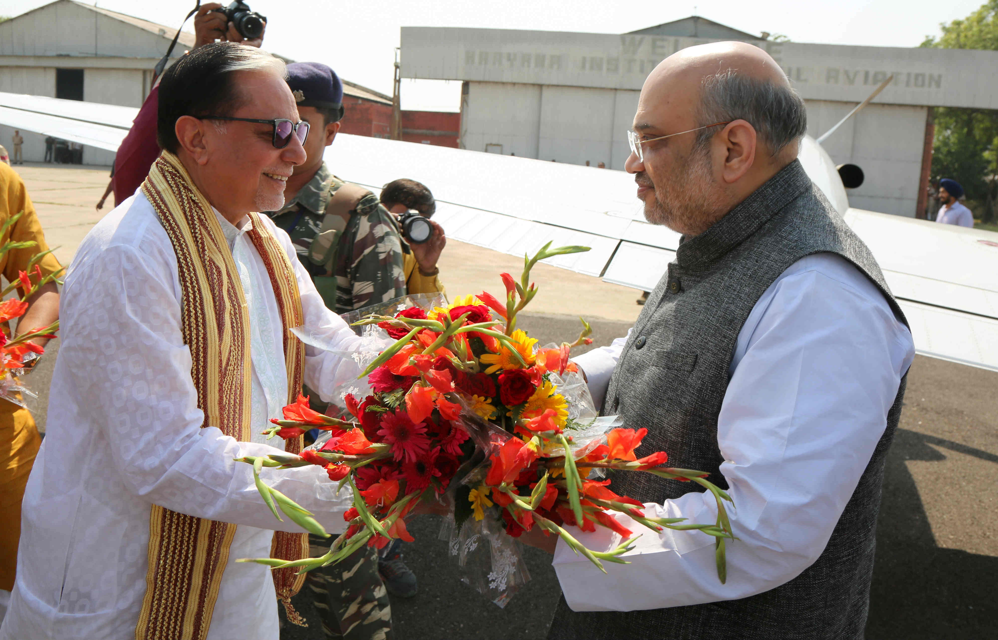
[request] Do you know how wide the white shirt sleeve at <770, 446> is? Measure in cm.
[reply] Edge to edge, the white shirt sleeve at <770, 446> spans 16.3 cm.
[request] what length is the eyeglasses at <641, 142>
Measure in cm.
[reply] The maximum extent of the eyeglasses at <641, 142> is roughly 13.8 cm.
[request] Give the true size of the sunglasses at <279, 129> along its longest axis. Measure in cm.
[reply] At full length, the sunglasses at <279, 129> measures close to 15.0 cm.
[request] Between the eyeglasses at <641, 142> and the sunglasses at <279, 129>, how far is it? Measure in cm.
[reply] A string stretched from the sunglasses at <279, 129> to the eyeglasses at <641, 142> would measure 49.0 cm.
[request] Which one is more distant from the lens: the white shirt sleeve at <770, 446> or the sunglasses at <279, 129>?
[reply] In this photo, of the white shirt sleeve at <770, 446> and the sunglasses at <279, 129>, the more distant one is the sunglasses.
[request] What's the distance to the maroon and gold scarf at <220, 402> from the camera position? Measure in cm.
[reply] In camera coordinates, the maroon and gold scarf at <220, 402> has a depth of 115.4 cm.
